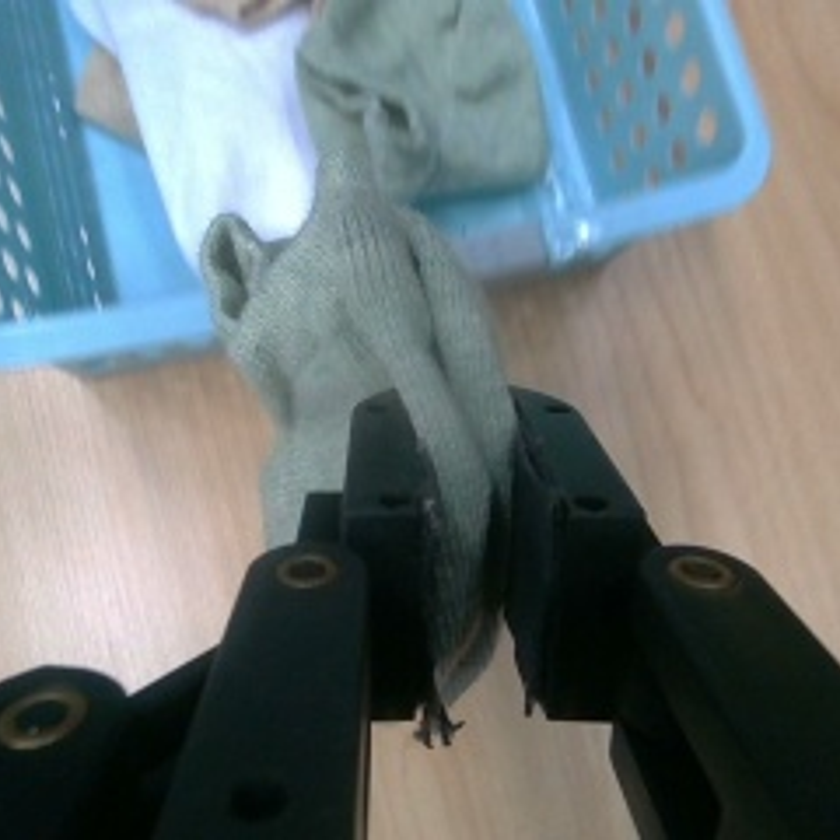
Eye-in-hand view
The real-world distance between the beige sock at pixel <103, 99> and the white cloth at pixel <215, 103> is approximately 4.3cm.
